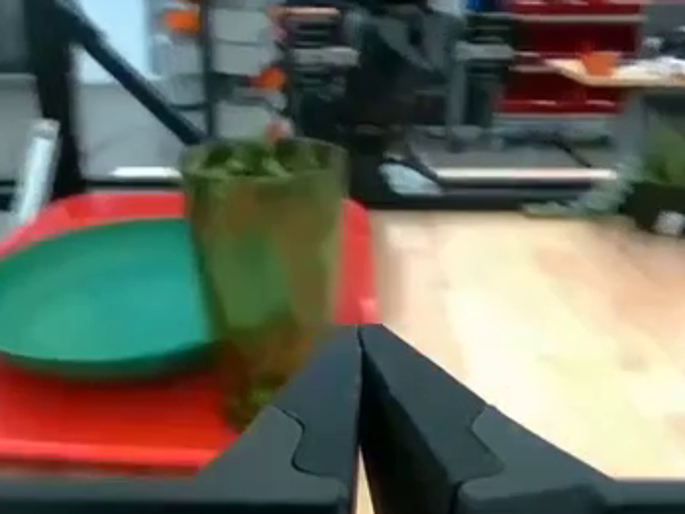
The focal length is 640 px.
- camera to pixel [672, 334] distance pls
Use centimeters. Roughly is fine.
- 48 centimeters
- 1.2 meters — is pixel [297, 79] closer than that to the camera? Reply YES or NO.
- YES
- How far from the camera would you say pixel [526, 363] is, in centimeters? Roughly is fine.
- 44 centimeters
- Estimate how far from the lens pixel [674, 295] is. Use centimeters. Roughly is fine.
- 54 centimeters
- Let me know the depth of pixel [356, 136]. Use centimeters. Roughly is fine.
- 70 centimeters
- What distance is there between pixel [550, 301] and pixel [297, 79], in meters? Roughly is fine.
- 0.27 meters
